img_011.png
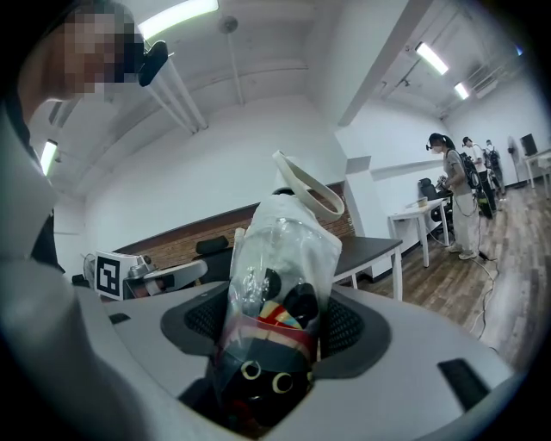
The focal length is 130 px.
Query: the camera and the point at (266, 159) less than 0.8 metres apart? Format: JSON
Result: {"answer": false}
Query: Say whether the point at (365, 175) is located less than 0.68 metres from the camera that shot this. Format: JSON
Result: {"answer": false}
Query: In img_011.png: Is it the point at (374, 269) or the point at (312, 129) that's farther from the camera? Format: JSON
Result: {"answer": "point at (312, 129)"}
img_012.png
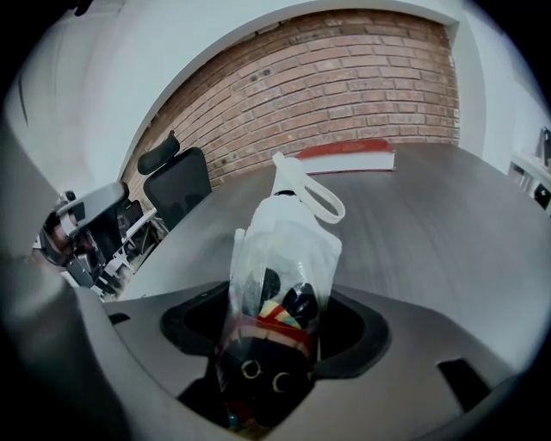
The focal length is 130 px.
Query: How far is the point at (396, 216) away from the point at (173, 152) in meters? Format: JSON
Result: {"answer_m": 0.97}
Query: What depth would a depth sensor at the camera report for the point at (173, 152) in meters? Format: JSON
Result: {"answer_m": 0.59}
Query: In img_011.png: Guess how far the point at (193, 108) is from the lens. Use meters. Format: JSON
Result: {"answer_m": 1.21}
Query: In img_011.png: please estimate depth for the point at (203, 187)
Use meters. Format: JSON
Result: {"answer_m": 1.52}
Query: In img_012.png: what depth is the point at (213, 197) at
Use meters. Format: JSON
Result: {"answer_m": 0.53}
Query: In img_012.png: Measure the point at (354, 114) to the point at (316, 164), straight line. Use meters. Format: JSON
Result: {"answer_m": 0.45}
